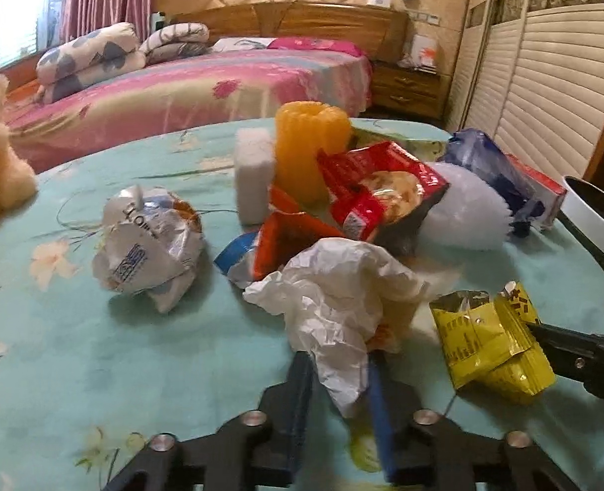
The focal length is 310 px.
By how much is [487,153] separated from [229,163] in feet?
0.87

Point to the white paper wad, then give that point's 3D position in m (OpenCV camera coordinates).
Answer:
[339,290], at (0.015, 0.018, 0.126)

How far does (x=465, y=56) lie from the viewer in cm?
167.6

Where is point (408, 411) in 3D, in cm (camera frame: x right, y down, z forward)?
(3.0, 4.8, 7.7)

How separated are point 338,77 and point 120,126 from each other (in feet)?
3.00

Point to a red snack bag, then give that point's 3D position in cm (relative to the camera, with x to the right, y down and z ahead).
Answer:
[379,191], at (4.9, -3.5, 19.4)

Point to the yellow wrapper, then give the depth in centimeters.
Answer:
(493, 340), 12.5 centimeters

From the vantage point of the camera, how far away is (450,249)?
23.1 centimetres

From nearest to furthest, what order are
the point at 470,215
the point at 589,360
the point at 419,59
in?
the point at 589,360 < the point at 470,215 < the point at 419,59

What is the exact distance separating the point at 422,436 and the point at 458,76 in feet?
8.34

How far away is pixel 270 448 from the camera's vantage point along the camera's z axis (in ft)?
0.22

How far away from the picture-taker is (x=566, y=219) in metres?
0.27

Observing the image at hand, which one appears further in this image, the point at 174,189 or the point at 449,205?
the point at 174,189

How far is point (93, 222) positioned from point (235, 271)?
193mm

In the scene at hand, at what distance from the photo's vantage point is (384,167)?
0.21m

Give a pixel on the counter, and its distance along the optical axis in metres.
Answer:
(86, 365), 0.145 metres

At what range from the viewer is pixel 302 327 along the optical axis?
0.12m

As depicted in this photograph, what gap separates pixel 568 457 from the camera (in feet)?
0.31

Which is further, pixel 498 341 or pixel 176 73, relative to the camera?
pixel 176 73

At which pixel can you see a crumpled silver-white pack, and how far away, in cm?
(146, 250), 16.8 cm

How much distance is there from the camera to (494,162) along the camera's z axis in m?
0.22

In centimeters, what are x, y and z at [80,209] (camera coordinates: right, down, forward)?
(-24.9, -4.9, 28.2)
